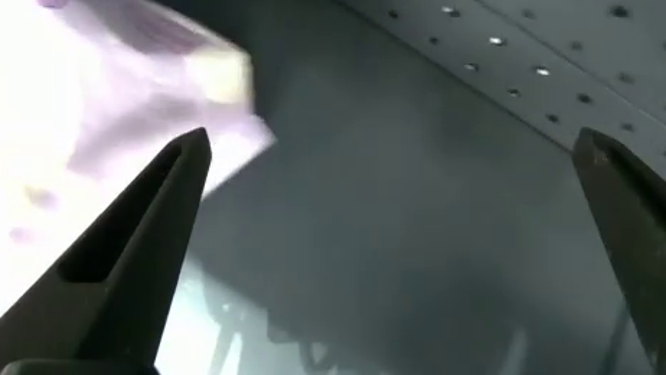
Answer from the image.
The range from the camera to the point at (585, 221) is 23.6 centimetres.
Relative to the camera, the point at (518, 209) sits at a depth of 23.2 centimetres.
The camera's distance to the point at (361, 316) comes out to 20.8 centimetres.
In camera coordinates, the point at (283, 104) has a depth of 22.3 centimetres.
